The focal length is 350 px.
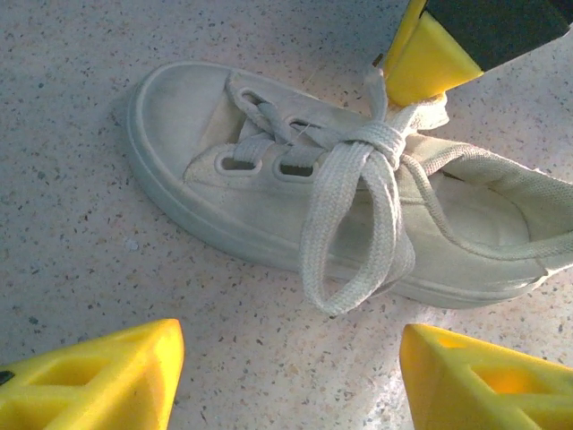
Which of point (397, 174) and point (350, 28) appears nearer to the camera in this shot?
point (397, 174)

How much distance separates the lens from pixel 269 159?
168 millimetres

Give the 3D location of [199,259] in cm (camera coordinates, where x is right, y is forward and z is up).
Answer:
(-5.2, 20.8, -2.7)

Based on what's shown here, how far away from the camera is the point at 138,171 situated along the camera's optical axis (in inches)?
7.53

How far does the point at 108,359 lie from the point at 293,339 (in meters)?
0.144

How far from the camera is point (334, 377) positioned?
199 mm

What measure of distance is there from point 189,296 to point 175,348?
116mm

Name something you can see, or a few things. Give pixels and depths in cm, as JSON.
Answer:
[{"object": "knot", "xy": [380, 144], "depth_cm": 13.4}]

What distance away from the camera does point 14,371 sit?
0.213ft

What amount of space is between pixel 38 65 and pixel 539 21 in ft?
0.913

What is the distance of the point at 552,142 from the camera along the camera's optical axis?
0.259 metres

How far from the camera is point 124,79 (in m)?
0.233

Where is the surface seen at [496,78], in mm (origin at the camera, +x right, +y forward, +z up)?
(164, 269, 106)

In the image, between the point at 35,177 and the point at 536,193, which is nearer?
the point at 536,193

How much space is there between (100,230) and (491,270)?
209 mm

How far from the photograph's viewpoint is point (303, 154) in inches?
6.24

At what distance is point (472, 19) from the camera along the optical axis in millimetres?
132

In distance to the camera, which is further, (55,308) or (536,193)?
(55,308)
